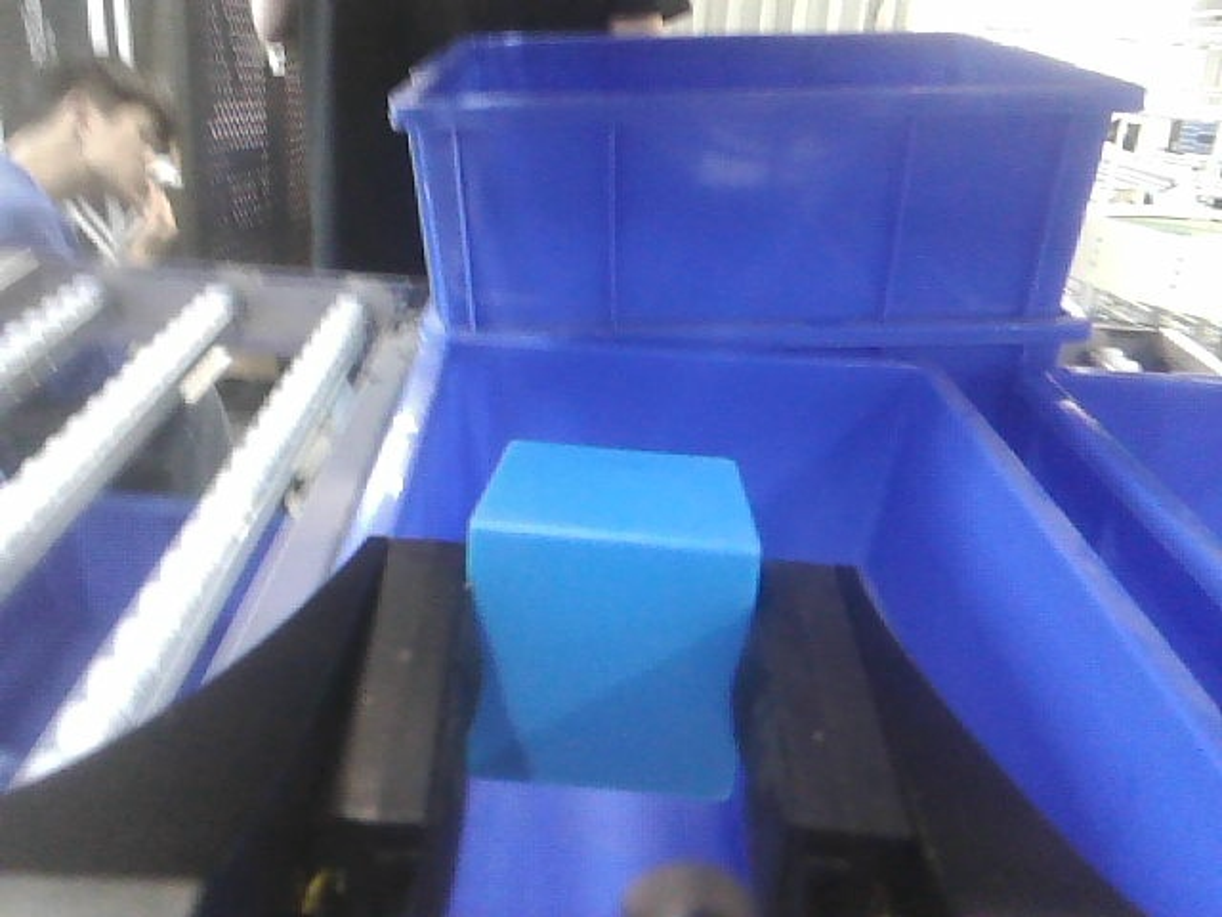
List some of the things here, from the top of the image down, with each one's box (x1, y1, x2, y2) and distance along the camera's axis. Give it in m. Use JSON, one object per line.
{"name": "blue plastic bin", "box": [391, 34, 1142, 346], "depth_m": 0.615}
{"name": "blue plastic bin", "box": [397, 340, 1222, 917], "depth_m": 0.673}
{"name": "blue plastic bin", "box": [999, 371, 1222, 703], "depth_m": 0.546}

